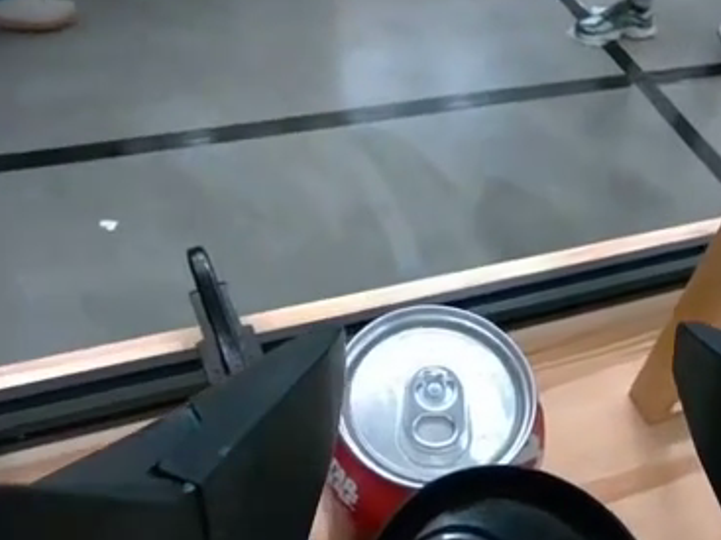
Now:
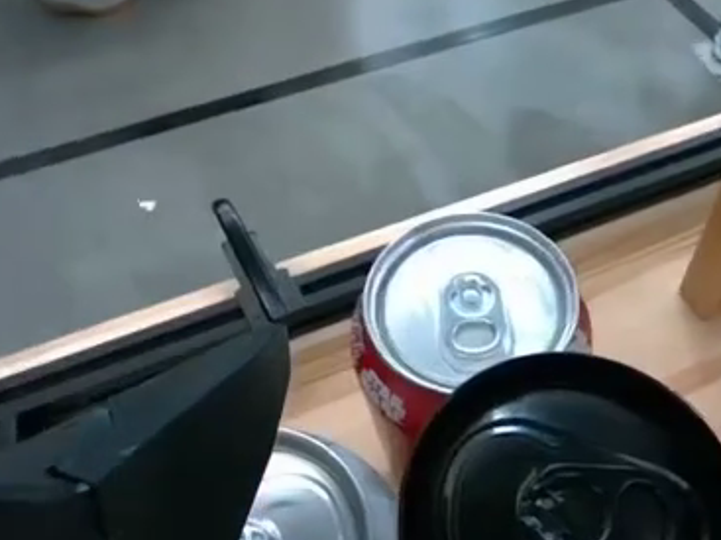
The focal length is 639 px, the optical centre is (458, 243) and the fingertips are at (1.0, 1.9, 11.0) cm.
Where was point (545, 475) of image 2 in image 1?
out of view
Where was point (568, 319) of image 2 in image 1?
[524, 423]
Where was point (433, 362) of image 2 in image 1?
[391, 451]
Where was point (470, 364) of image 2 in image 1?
[427, 457]
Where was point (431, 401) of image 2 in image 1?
[387, 493]
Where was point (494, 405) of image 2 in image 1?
[449, 509]
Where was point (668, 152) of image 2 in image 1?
[635, 256]
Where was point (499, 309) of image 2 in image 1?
[461, 406]
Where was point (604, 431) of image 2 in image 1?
out of view
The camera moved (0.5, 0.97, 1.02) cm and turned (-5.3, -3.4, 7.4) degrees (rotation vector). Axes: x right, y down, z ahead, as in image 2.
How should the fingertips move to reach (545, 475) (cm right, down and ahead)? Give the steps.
Match in image 1: out of view, so can't triangulate
Estimated depth ≈ 10.5 cm
Right of the camera = (x - centre x) × depth / focal length = (545 - 458) × 10.5 / 639 = 1.4 cm
Down from the camera = (y - centre y) × depth / focal length = (475 - 243) × 10.5 / 639 = 3.8 cm
Offset = (right, down, depth) - fingertips = (1.4, 3.8, 10.5) - (1.0, 1.9, 11.0) = (0.4, 1.9, -0.5) cm
Between the fingers? maybe
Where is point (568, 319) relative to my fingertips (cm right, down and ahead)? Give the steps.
Match in image 1: (524, 423)
Lens distortion: small
Without the rotation = (524, 423) rotated by (5.3, 3.4, -7.4) degrees = (579, 350)
Disparity in y = 350 - 319 = 31 px
Pixels from centre = 350 - 243 = 107 px
Depth = (focal length × move down - pixels from centre × move ahead) / disparity = (639 × 0.97 - 107 × 1.02) / 31 = (619.83 - 109.14) / 31 = 510.69 / 31 = 16.5 cm
Right of the camera = (x - centre x) × depth / focal length = (568 - 458) × 16.5 / 639 = 2.8 cm
Down from the camera = (y - centre y) × depth / focal length = (319 - 243) × 16.5 / 639 = 2.0 cm
Offset = (right, down, depth) - fingertips = (2.8, 2.0, 16.5) - (1.0, 1.9, 11.0) = (1.8, 0.1, 5.5) cm
Between the fingers? no
